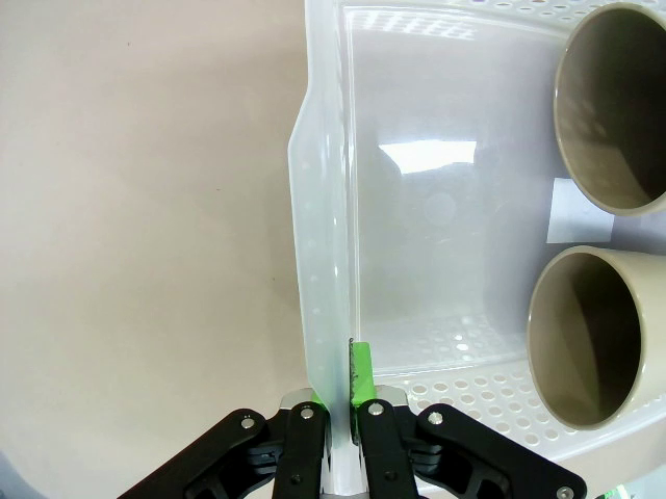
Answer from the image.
How much extra depth does the surface at (117,305) have over the surface at (533,42), in cm?
5.1
How far back from the lens is the surface at (452,112), in cm?
16.3
the depth at the surface at (441,75), in cm?
15.6
Along the viewing direction, how far away is the surface at (383,225), in cm?
18.2
How much distance separates the camera from the surface at (25,106), in cm?
15.5
what is distance of the surface at (39,51) to the camera
Answer in cm.
14.3
